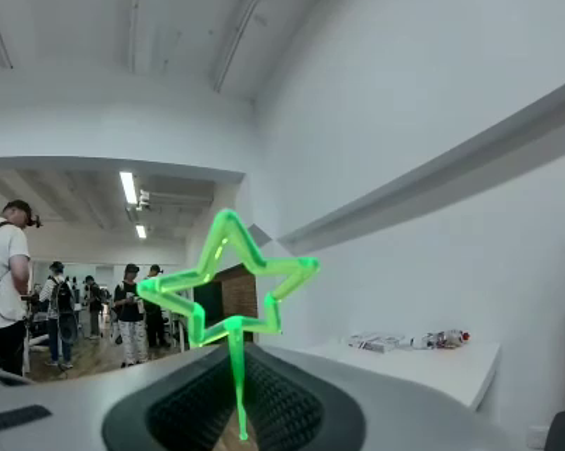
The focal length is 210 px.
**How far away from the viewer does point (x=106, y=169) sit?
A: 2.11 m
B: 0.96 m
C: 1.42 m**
C

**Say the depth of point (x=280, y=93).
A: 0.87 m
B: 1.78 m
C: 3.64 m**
B

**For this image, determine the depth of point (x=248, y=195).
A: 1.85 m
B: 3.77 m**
A

